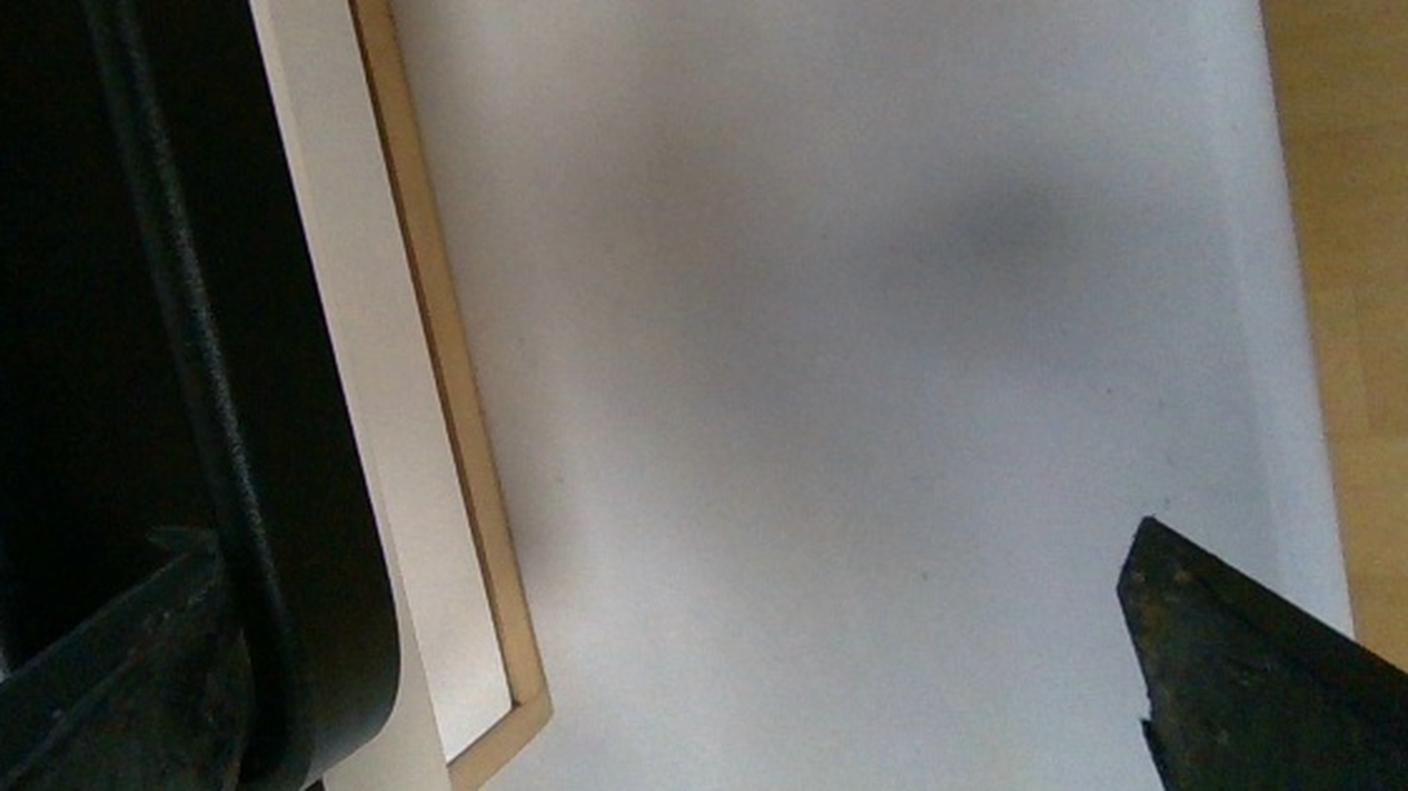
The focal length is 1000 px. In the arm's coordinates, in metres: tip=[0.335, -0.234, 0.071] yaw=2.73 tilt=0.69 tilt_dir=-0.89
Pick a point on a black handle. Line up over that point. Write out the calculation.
Black handle: at (134, 244)
Going straight down, the gripper lands at: (1017, 353)
Offset right in the image ≈ -0.037 m
Offset up in the image ≈ 0.032 m
Image right, in the arm's axes = (cos(yaw), sin(yaw)) = (cos(2.73), sin(2.73)) = (-0.916, 0.400)
Image up, in the arm's axes = (-sin(yaw), cos(yaw)) = (-0.400, -0.916)
Move = offset right * image right + offset up * image up = -0.037 * (-0.916, 0.400) + 0.032 * (-0.400, -0.916) = (0.021, -0.044) m
Target = tip + move = (0.335, -0.234) + (0.021, -0.044) = (0.356, -0.278) m
Distance to move = sqrt(0.021^2 + (-0.044)^2) = 0.049 m
Already lined up (within 0.02 m)? 0.049 >= 0.02, so no
